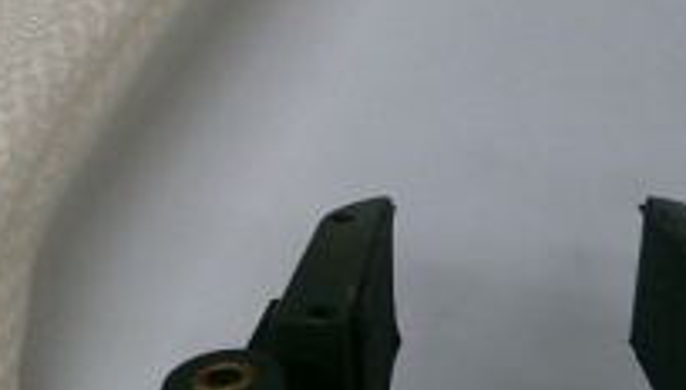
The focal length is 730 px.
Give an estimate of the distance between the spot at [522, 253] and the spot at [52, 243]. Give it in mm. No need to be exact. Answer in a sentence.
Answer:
They're about 104 mm apart.
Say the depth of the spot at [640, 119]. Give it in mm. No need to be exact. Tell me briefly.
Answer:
Maybe 158 mm.
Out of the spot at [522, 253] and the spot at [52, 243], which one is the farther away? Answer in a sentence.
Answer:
It would be the spot at [52, 243].
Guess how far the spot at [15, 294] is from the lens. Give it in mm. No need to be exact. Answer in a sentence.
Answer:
The depth is 146 mm.
